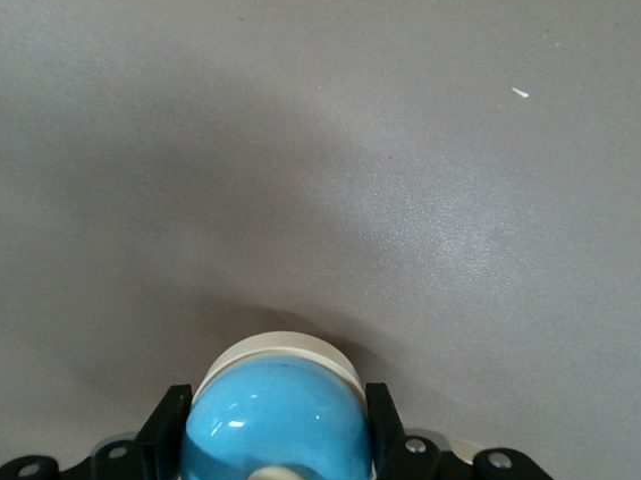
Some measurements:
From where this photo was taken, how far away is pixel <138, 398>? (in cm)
16.8 cm
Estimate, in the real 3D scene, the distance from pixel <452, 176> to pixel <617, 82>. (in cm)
6.7 cm
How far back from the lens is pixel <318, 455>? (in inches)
4.6 in
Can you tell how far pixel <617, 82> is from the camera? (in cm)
15.9 cm
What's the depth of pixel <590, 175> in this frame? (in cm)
16.3 cm
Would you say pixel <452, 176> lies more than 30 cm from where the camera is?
no
